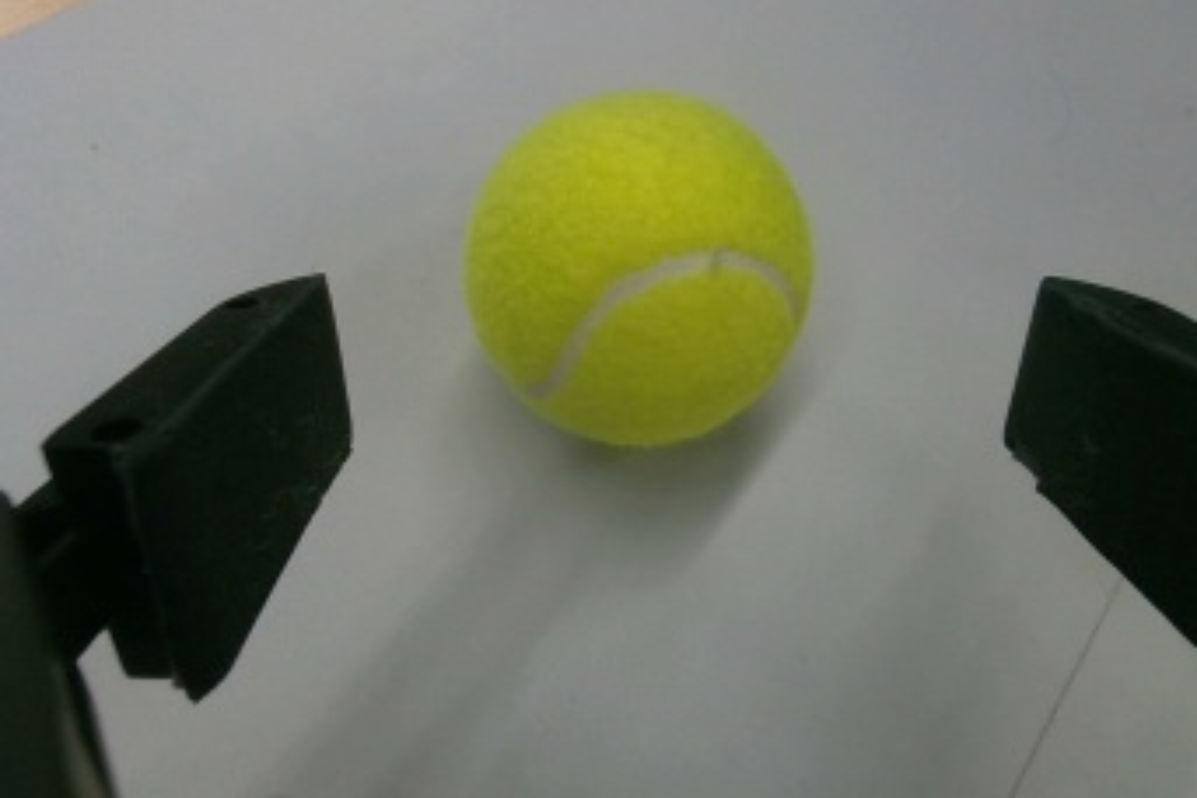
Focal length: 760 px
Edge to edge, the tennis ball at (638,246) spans 6.0 cm.
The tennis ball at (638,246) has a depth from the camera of 11.7 cm.
